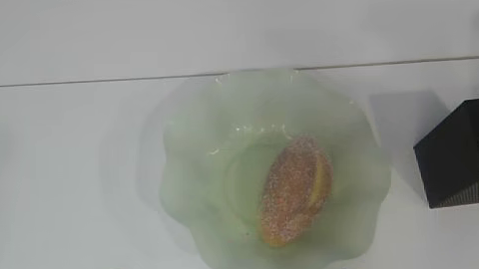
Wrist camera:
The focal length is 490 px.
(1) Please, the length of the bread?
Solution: about 4.1 inches
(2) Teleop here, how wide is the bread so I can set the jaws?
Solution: about 2.3 inches
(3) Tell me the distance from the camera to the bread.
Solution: about 17.7 inches
